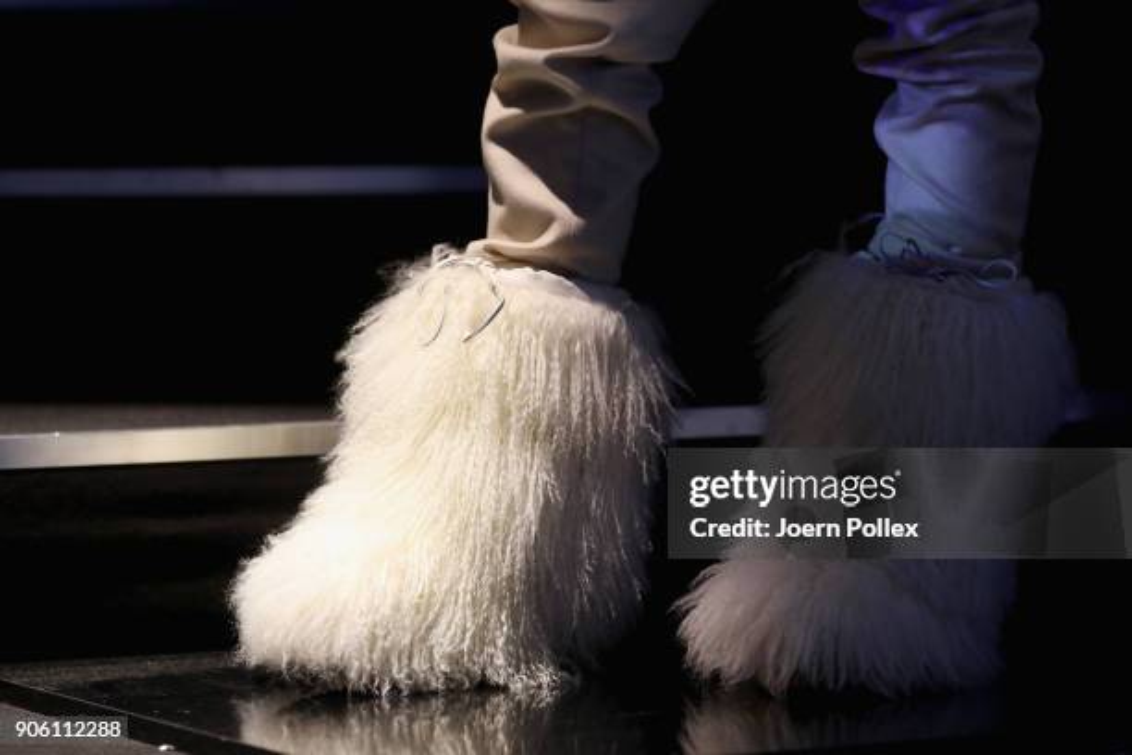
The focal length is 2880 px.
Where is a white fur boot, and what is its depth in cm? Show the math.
Position in the image: (470, 489)
Opposite edges: (341, 685), (607, 289)
Size in pixels = sqrt((607 - 341)^2 + (685 - 289)^2) = 477 px
Actual size ≈ 36.0 cm
Depth = focal length * actual size / size in pixels = 2880 * 36.0 / 477 = 217.4 cm
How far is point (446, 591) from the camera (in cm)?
214.2
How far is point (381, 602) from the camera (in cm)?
213.1
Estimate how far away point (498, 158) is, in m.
2.216
